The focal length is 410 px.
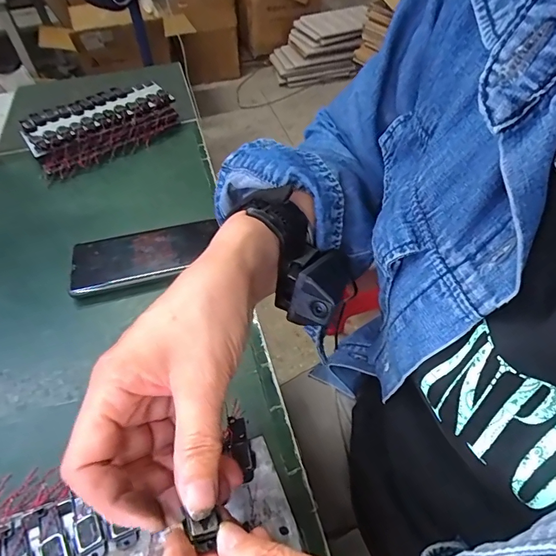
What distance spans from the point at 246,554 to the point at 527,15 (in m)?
0.234

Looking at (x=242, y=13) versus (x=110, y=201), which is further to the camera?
(x=242, y=13)

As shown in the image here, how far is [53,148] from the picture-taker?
54.2 centimetres

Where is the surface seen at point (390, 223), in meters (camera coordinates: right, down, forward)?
(0.061, -0.029, 0.220)

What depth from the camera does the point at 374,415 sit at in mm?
371

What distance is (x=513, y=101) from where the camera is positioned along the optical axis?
15.6 cm

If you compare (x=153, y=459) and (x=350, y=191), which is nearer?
(x=153, y=459)

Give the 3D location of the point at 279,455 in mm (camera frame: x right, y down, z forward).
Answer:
(1, 133, 304)

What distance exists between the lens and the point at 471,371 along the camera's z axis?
7.27 inches

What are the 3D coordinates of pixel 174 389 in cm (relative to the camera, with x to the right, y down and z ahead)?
(-4.9, 5.2, 19.1)

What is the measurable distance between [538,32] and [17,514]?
0.348m

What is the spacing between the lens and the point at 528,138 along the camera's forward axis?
6.08 inches

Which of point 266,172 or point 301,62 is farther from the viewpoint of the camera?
point 301,62

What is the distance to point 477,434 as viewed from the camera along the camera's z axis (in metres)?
0.198

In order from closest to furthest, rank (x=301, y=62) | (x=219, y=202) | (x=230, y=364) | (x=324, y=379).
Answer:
(x=230, y=364)
(x=219, y=202)
(x=324, y=379)
(x=301, y=62)

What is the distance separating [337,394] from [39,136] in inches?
20.10

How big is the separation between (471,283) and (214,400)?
132 millimetres

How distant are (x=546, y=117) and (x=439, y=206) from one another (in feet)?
0.194

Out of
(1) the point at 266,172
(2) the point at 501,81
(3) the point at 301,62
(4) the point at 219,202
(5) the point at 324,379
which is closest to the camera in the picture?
(2) the point at 501,81

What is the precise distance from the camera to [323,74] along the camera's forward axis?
2143 mm

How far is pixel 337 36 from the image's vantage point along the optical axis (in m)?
2.200

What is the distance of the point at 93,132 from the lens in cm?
56.1

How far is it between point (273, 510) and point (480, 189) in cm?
20.0
